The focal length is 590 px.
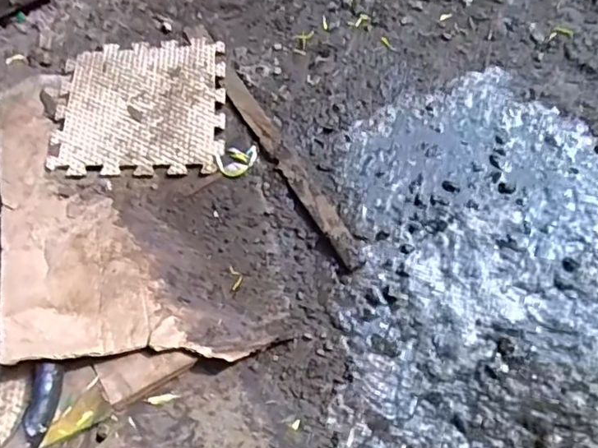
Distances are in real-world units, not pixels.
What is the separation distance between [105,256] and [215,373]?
0.27 meters

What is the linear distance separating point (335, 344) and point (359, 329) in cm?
4.7

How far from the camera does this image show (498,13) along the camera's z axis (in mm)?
1244

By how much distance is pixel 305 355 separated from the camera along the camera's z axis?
92.5cm

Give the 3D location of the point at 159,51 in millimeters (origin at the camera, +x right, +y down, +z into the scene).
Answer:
(-285, -354, 1210)

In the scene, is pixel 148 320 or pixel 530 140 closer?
pixel 148 320

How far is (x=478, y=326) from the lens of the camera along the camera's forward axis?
948 millimetres

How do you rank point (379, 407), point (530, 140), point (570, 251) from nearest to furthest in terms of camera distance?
1. point (379, 407)
2. point (570, 251)
3. point (530, 140)

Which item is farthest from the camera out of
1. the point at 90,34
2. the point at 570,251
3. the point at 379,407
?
the point at 90,34

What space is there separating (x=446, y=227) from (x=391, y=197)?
109 millimetres

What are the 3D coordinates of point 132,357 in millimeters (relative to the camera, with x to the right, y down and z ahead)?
(-254, 205, 899)

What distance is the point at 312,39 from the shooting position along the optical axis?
1229 millimetres

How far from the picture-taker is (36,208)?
3.374ft

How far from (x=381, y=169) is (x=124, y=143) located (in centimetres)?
47.9

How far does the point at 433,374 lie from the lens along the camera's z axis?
92.0 centimetres

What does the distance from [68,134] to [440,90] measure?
0.72 m

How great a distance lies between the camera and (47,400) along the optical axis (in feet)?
2.74

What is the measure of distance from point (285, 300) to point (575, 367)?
465mm

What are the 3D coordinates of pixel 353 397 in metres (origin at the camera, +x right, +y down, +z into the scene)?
(0.084, 0.268, 0.901)

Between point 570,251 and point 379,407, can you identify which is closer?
point 379,407

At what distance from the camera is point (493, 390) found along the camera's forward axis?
0.91 meters

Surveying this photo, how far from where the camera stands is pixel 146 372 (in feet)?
2.89
